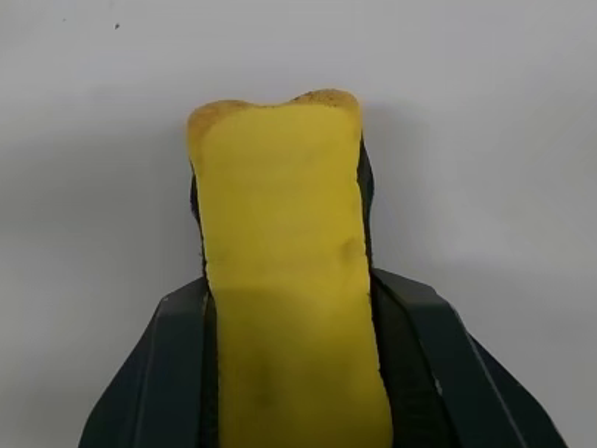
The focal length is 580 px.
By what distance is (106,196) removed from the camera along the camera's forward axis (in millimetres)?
124

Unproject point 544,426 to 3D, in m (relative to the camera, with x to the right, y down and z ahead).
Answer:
(0.027, 0.023, 0.067)

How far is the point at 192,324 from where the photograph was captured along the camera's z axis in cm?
7.7

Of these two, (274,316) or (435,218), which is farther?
(435,218)

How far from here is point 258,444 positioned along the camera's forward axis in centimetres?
8.1

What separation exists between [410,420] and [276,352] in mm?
21

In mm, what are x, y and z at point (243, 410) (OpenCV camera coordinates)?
(-8, 27, 82)

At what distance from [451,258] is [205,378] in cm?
6.1

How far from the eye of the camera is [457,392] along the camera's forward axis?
0.068 metres

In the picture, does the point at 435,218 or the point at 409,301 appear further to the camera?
the point at 435,218

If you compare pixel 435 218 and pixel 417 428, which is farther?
pixel 435 218

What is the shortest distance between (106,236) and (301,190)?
0.049 m

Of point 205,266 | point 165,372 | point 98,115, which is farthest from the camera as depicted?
point 98,115

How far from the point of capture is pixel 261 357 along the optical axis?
0.084m

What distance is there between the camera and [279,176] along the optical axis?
0.095 meters

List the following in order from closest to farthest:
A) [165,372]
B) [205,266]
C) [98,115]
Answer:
[165,372]
[205,266]
[98,115]

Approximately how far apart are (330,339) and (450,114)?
63mm

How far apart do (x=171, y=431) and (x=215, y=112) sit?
0.058m

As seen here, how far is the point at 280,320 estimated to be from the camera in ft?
0.280

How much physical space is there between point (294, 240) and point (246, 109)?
1.02 inches

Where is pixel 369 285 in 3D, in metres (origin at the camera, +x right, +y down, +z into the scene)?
(0.011, 0.010, 0.095)

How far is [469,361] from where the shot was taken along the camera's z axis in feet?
0.237

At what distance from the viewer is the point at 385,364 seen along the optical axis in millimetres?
86
